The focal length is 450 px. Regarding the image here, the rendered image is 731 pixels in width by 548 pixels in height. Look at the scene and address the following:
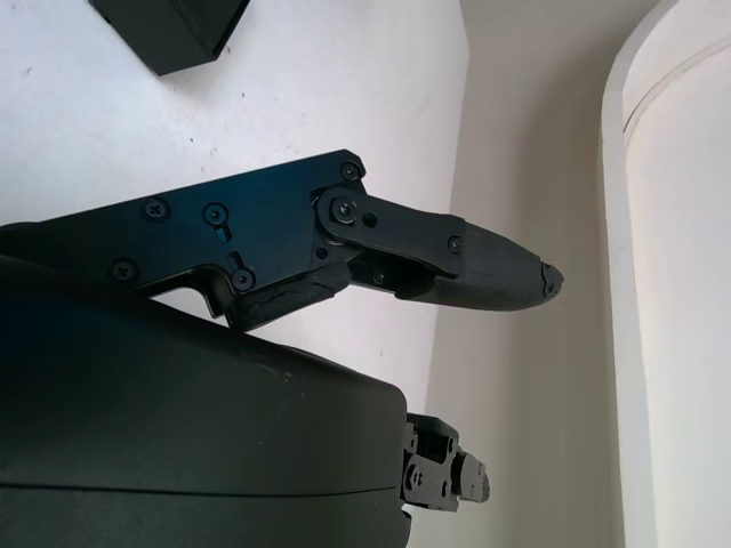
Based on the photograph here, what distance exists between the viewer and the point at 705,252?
559mm

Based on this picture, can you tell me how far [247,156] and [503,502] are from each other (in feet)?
1.577

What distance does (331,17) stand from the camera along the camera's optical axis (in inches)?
15.01

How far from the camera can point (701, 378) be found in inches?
20.15

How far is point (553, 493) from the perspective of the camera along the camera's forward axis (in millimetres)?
511

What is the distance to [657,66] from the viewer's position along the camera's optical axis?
2.159ft

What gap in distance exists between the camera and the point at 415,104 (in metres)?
0.577

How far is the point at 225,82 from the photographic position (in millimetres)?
265

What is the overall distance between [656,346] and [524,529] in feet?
0.880

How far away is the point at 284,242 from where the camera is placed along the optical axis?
8.3 cm

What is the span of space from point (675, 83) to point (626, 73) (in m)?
0.129

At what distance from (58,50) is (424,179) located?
0.473 metres

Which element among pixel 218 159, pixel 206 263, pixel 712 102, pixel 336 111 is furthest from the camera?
pixel 712 102

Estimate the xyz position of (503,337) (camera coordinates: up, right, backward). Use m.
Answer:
(-0.083, 0.171, -0.599)

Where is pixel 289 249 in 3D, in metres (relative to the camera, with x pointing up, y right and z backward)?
(0.005, -0.016, -0.083)

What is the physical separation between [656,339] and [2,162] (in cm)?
62.6

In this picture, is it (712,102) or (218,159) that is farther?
(712,102)

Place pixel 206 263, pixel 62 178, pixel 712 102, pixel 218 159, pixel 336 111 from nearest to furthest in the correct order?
1. pixel 206 263
2. pixel 62 178
3. pixel 218 159
4. pixel 336 111
5. pixel 712 102

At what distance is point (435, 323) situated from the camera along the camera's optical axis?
645 millimetres

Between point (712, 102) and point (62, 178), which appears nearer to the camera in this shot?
point (62, 178)

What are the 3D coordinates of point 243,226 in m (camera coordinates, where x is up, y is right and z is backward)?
(0.009, -0.023, -0.079)

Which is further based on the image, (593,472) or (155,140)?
(593,472)

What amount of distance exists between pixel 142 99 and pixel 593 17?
0.810 metres
